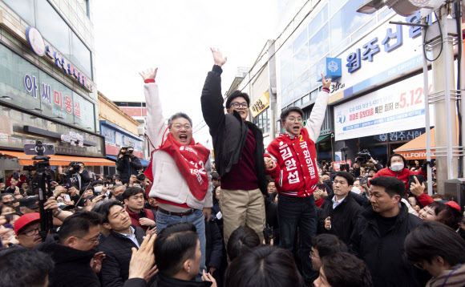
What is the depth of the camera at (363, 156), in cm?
466.8
